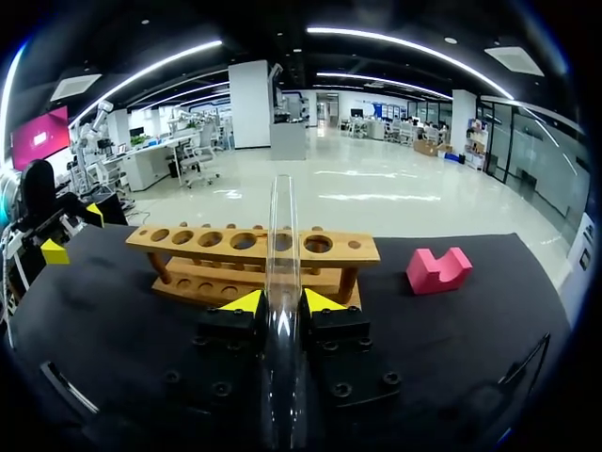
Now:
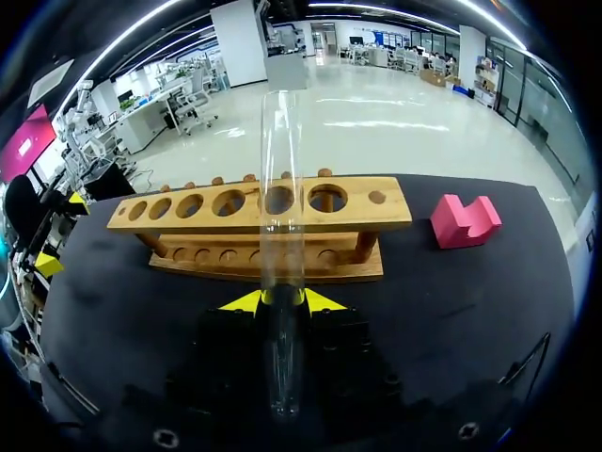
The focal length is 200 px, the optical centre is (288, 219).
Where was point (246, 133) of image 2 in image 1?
[243, 197]
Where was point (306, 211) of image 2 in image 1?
[301, 251]
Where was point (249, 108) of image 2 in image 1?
[250, 173]
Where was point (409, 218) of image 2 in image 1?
[378, 258]
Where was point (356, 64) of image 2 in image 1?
[354, 137]
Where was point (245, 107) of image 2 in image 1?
[246, 171]
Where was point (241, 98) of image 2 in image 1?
[243, 161]
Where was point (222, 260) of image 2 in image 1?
[223, 293]
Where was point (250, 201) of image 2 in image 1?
[260, 242]
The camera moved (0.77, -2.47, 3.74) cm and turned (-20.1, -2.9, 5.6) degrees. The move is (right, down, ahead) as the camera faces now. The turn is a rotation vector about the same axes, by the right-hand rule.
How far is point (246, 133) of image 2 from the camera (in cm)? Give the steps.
In image 1: (243, 197)
Lens distortion: too large to triangulate
Estimated depth ≈ 217.0 cm
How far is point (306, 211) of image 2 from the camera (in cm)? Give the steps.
In image 1: (301, 251)
Lens distortion: small
Corrected for the turn = (301, 251) rotated by (20.1, 2.9, -5.6) degrees = (311, 178)
Disparity in y = 178 − 211 = -33 px
Pixels from centre = 178 − 219 = -41 px
Depth = (focal length × move down − pixels from centre × move ahead) / disparity = (200 × (-2.47) − (-41) × 3.74) / (-33) = (-494 − (-153.34)) / (-33) = -340.66 / (-33) = 10.3 cm
